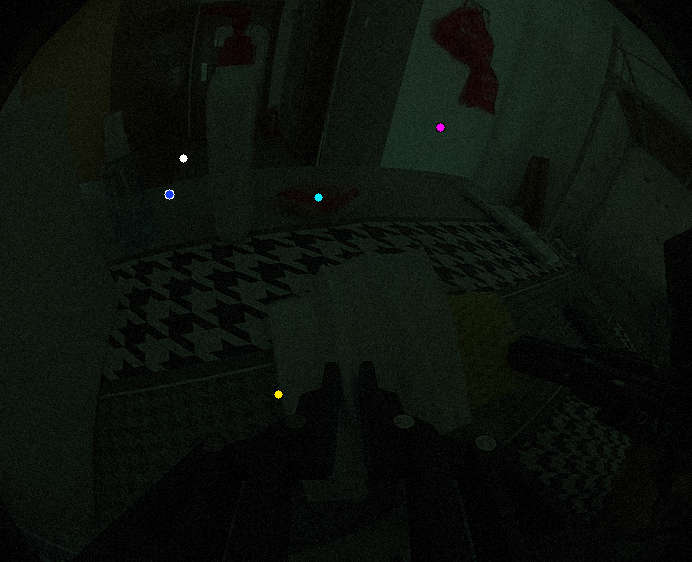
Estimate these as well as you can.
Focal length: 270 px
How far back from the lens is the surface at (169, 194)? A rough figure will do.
Approx. 25 centimeters.
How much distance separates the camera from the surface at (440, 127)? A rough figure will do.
Approx. 112 centimeters.
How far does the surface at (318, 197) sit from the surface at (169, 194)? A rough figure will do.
Approx. 19 centimeters.
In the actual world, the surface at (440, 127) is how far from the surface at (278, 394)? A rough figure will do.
Approx. 147 centimeters.
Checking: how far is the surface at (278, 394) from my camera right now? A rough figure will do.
Approx. 13 centimeters.
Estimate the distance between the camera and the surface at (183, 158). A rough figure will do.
Approx. 217 centimeters.
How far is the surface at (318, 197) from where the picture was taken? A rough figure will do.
Approx. 24 centimeters.
